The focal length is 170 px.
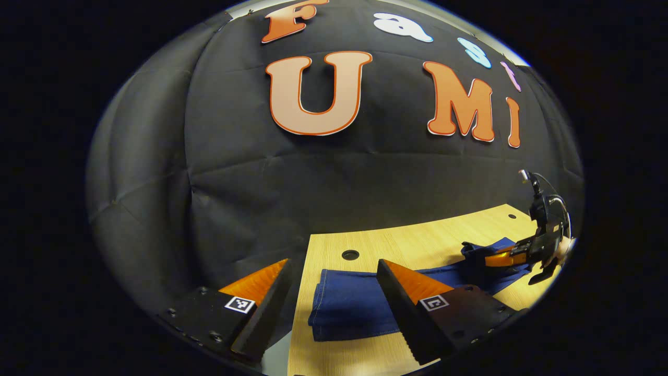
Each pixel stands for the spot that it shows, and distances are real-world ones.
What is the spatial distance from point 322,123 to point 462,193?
1.015 ft

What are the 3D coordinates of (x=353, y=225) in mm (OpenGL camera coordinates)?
(38, -74, -305)

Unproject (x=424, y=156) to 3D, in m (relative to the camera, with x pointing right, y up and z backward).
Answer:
(0.149, 0.065, -0.238)

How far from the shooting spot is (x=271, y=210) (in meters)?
0.278

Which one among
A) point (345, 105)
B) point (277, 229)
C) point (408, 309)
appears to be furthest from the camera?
point (277, 229)

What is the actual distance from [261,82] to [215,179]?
20.3cm

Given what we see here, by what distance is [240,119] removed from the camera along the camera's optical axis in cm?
21.2

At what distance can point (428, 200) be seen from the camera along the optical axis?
28.1 centimetres

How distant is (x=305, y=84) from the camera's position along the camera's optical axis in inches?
7.66

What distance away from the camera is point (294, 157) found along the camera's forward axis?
24.6 cm

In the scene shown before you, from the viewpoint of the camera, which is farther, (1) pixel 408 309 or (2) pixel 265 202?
(2) pixel 265 202

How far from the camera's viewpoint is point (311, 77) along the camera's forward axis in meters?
0.188

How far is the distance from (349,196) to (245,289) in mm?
222

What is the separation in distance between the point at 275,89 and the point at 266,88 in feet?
0.057

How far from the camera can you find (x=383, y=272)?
0.404ft

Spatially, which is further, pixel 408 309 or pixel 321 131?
pixel 321 131

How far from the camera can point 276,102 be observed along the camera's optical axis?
20.6 centimetres
